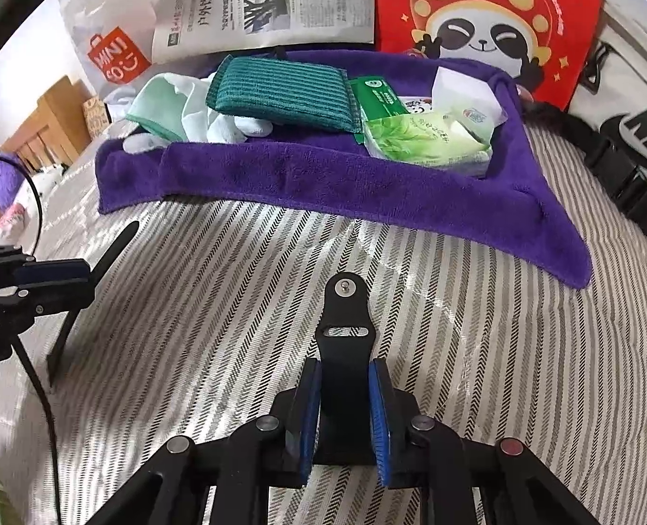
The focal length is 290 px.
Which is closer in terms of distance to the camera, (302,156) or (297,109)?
(302,156)

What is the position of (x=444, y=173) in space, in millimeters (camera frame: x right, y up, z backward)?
(59, 46, -132)

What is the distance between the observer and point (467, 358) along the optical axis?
118mm

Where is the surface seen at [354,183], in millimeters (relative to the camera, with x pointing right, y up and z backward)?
(16, 42, -151)

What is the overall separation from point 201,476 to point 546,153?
32.2 centimetres

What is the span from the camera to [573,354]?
0.108 meters

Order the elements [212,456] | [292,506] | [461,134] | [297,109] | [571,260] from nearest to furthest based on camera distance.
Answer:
[212,456], [292,506], [571,260], [461,134], [297,109]

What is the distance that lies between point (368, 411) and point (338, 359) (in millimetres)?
27

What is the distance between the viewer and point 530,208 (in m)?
0.121

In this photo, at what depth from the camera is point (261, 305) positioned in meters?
0.146

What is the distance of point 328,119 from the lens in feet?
0.657

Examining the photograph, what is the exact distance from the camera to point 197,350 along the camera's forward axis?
13.6cm

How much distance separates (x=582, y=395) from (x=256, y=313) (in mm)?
180

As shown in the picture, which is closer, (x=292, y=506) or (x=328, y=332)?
(x=292, y=506)

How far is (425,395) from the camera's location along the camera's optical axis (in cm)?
11.2

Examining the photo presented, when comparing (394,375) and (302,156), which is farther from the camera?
(302,156)

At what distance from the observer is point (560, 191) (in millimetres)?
173

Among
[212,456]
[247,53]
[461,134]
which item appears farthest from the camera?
[247,53]

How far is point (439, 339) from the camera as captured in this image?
0.411 ft

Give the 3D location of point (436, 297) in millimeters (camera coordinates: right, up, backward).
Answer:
(56, -17, -137)

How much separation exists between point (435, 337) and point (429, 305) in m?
0.017

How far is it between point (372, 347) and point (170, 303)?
0.116 meters

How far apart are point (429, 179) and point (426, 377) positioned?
3.72 inches
